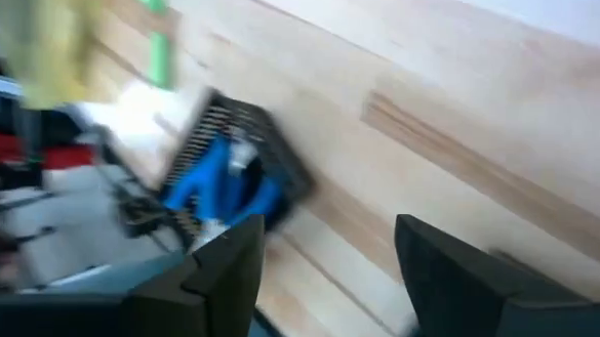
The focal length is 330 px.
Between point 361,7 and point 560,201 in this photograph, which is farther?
point 361,7

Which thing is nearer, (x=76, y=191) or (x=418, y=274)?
(x=418, y=274)

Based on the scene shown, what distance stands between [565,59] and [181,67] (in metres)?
0.324

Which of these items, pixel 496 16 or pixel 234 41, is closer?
pixel 496 16

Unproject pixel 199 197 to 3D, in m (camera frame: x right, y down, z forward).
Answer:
(-0.087, 0.025, 0.288)

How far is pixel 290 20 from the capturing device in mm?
256

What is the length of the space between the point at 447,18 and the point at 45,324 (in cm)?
21.5

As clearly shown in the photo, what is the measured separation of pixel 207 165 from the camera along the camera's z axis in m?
0.277

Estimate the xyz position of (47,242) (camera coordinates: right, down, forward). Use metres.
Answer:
(-2.545, 0.744, 3.312)

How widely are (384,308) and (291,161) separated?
0.133m

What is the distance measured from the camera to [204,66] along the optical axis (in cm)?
32.9

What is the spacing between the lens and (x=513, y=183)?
184mm

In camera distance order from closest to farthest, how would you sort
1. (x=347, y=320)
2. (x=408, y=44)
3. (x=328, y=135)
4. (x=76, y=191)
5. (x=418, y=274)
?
1. (x=418, y=274)
2. (x=408, y=44)
3. (x=328, y=135)
4. (x=347, y=320)
5. (x=76, y=191)

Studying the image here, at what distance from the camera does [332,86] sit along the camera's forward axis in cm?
24.4

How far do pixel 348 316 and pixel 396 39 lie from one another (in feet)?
0.703

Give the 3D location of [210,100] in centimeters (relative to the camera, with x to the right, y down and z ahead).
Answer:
(-6.9, -5.2, 25.6)

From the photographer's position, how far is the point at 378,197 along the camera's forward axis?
0.237 metres

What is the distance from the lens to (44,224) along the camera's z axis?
3621 mm

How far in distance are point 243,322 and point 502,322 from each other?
5.6 centimetres

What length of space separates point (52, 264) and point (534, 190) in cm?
416.6

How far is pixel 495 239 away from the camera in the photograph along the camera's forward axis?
0.194 metres

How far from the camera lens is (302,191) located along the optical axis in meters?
0.250

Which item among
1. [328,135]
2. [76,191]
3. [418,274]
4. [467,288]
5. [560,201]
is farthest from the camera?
[76,191]
